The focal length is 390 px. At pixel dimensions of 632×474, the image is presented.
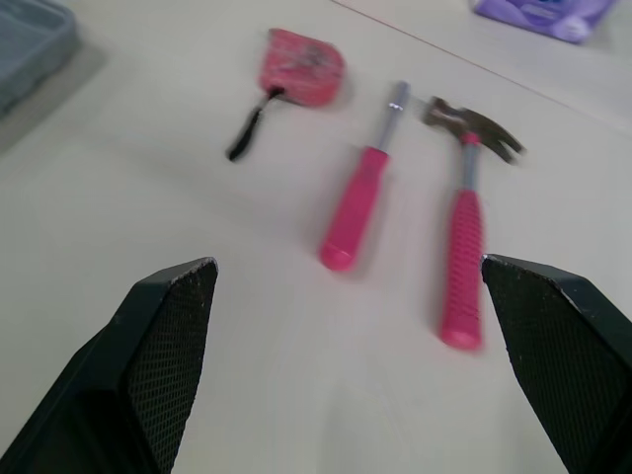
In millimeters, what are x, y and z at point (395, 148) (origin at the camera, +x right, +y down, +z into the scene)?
(53, -61, 264)

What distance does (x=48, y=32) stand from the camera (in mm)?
241

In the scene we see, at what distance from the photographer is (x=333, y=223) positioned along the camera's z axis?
21.1 centimetres

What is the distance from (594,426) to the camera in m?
0.063

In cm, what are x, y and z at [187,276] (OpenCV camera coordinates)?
(-2.8, 0.8, 8.3)

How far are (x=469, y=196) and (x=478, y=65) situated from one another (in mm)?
166

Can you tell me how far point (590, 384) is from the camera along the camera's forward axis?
0.064 m

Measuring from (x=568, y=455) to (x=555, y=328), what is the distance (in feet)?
0.074

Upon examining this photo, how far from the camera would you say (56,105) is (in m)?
0.223

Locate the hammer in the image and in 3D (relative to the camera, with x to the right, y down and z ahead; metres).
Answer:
(463, 258), at (0.082, 0.011, 0.217)

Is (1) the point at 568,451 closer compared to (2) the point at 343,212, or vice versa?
(1) the point at 568,451

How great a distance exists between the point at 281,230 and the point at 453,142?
0.149 meters

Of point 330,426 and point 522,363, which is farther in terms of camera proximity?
point 330,426

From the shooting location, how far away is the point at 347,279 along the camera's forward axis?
209mm

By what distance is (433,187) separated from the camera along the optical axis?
253 mm

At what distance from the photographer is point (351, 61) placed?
304 millimetres

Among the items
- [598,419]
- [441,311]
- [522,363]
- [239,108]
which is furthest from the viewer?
[239,108]

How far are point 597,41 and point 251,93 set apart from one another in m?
0.377
